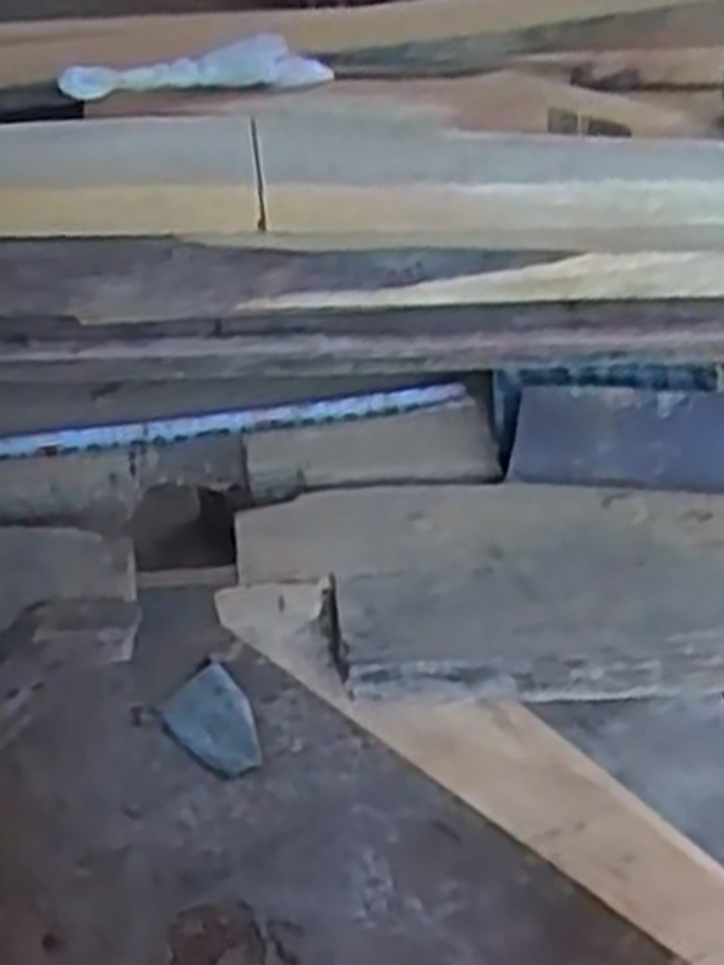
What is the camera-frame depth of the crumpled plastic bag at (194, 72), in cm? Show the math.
Edge pixels: (57, 82), (327, 65)
Actual size parallel to the image plane ≈ 11.3 cm
Size in the image = √((327 − 57)² + (82 − 65)²) = 271 px
Focal length ≈ 1300 px
Depth = focal length × actual size ÷ size in the image = 1300 × 11.3 ÷ 271 = 54.2 cm
